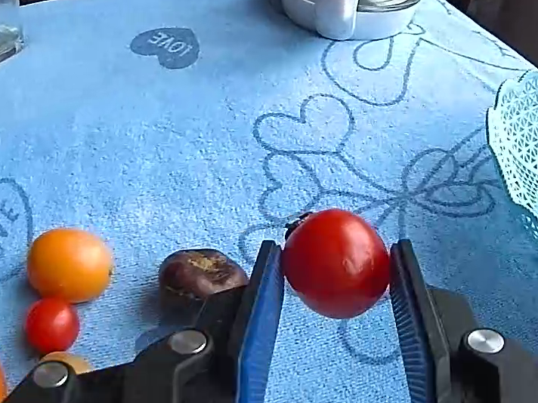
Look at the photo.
Would a gripper moving from the red tomato near <334, 258> to the large round orange near <69, 265> need to go leftward in the frame?
=> Yes
If the robot kept only the right half of the image, would the large round orange near <69, 265> still be visible?
=> No
If two balls were rolled at equal speed straight from the camera, one to the red tomato near <334, 258> and one to the large round orange near <69, 265>, which object would be hit first, the large round orange near <69, 265> or the red tomato near <334, 258>?
=> The red tomato
Suppose a person claims the large round orange near <69, 265> is closer to the lens than the red tomato near <334, 258>. Is that person right or wrong?
=> Wrong
